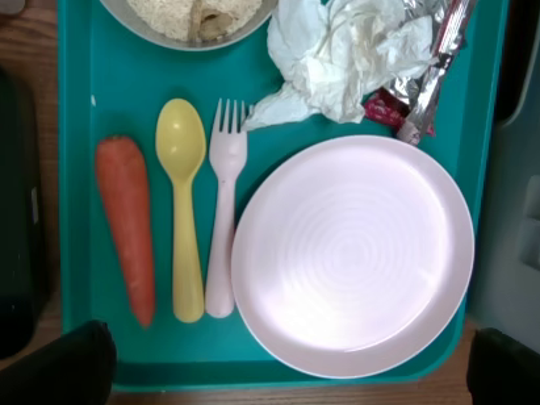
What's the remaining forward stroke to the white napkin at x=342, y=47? About 217 millimeters.
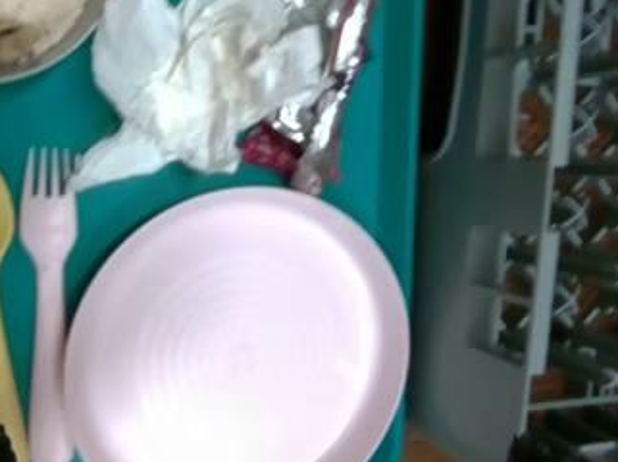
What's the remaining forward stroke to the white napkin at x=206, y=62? About 222 millimeters.
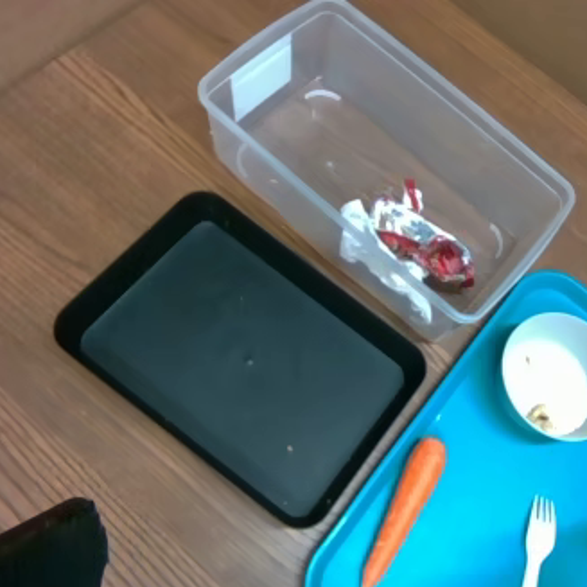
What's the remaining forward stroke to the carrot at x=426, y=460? About 326 millimeters.
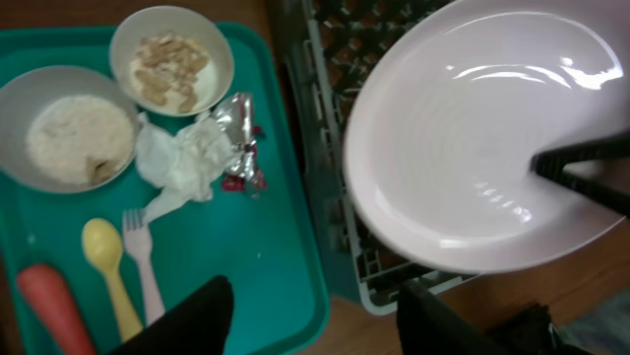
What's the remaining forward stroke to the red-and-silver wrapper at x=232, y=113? About 289 millimeters.
